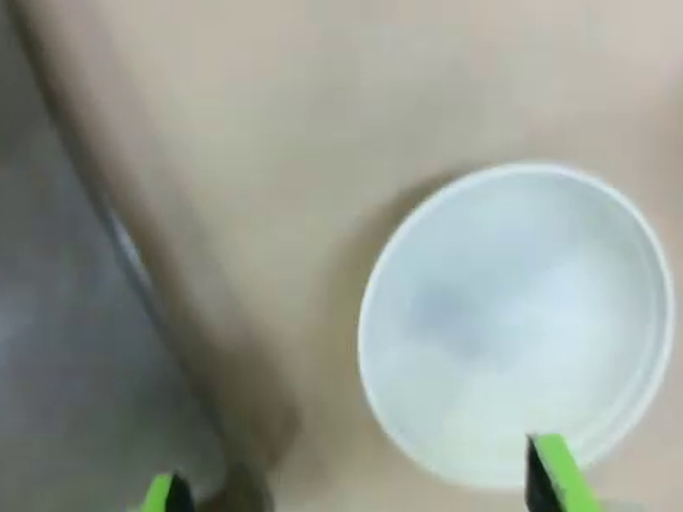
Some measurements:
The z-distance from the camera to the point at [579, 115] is 24.8 centimeters.
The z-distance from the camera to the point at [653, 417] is 28.1 centimeters.
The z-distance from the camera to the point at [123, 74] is 22.3 centimeters.
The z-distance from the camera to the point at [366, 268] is 24.6 centimeters.
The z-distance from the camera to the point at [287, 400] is 25.2 centimeters.
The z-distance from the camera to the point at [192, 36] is 22.4 centimeters.
